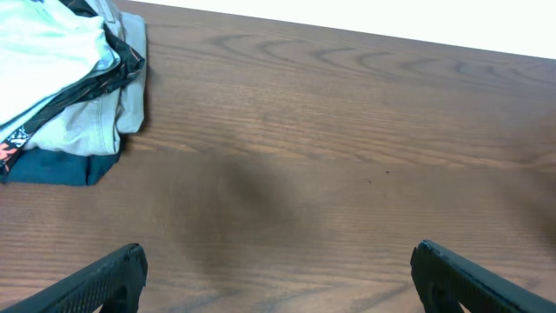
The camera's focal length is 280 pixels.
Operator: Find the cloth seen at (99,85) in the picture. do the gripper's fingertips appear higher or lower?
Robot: lower
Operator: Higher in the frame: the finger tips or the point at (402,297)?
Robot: the finger tips
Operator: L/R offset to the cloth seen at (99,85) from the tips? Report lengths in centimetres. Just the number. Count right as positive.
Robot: -22
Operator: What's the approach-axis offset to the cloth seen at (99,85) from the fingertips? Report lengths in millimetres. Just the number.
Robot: 275
